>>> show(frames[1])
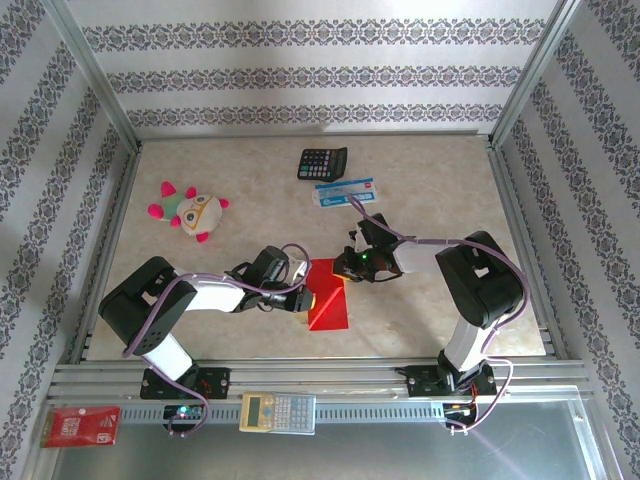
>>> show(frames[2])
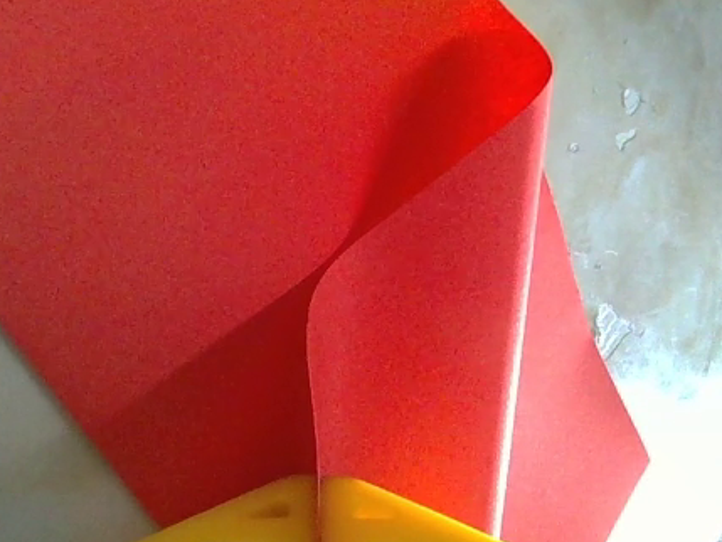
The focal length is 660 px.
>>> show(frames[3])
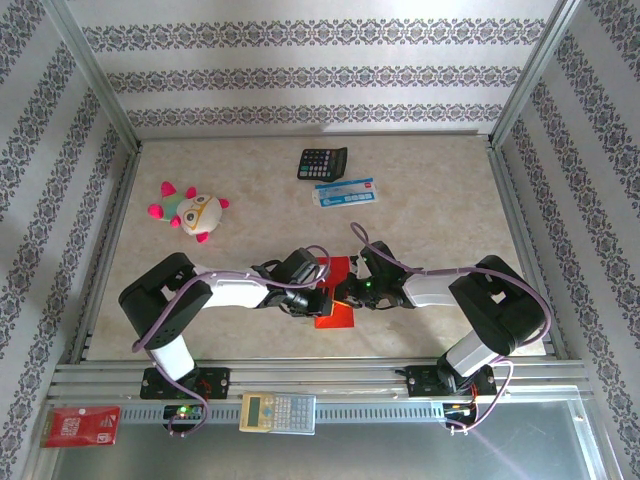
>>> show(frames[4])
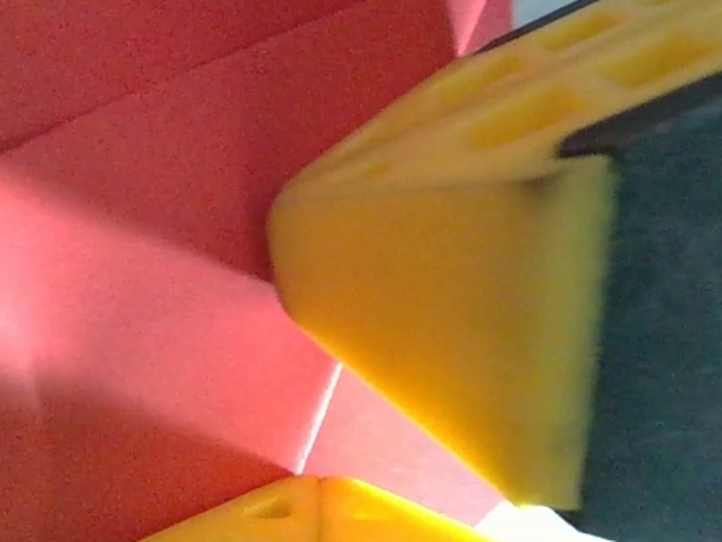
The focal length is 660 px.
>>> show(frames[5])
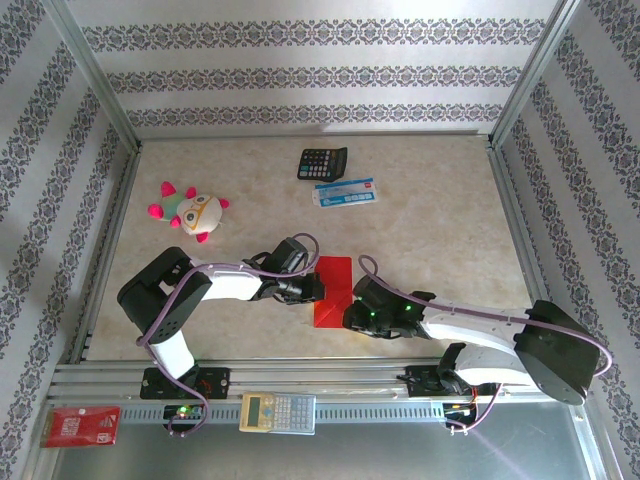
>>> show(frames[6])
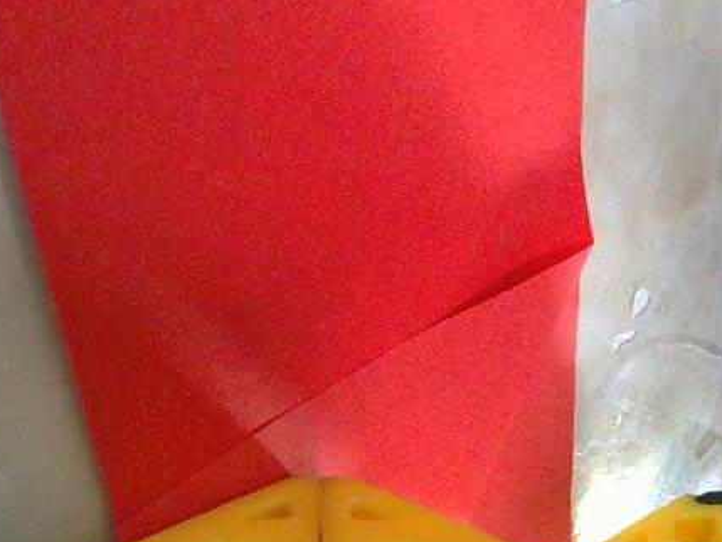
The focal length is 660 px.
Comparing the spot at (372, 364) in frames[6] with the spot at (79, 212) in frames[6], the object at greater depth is the spot at (372, 364) in frames[6].
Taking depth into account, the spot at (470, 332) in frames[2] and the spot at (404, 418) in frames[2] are 2.0 cm apart.
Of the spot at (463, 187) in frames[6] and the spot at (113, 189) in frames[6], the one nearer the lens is the spot at (113, 189) in frames[6].
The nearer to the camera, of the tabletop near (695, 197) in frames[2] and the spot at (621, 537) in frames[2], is the spot at (621, 537) in frames[2].
